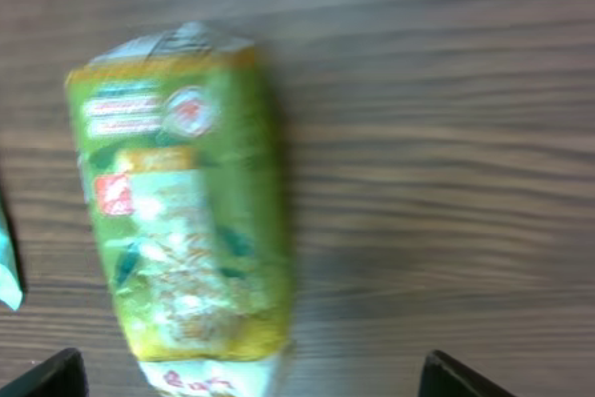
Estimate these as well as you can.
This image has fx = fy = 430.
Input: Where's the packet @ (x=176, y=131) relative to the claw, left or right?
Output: left
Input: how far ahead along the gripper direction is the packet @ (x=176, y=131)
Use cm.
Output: 5.9 cm
